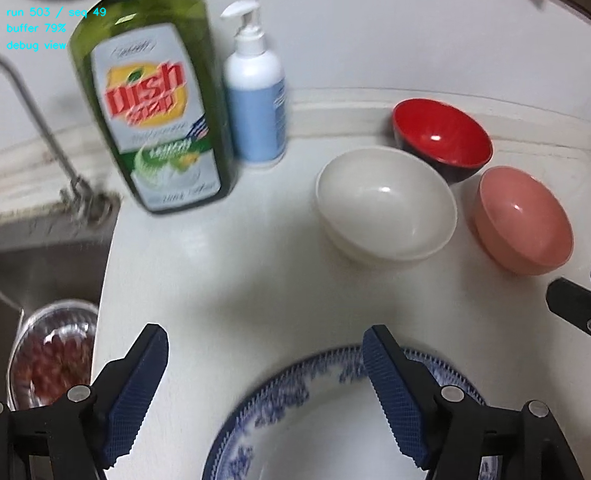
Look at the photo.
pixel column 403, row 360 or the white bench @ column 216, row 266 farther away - the white bench @ column 216, row 266
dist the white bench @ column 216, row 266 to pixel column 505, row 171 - 32.2cm
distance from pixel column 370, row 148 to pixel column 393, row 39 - 14.1cm
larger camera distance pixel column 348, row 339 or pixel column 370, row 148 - pixel column 370, row 148
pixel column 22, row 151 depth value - 31.9cm
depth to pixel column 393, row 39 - 30.3cm
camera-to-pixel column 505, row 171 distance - 30.0cm
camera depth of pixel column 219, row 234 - 30.7cm
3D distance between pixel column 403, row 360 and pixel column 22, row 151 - 49.4cm
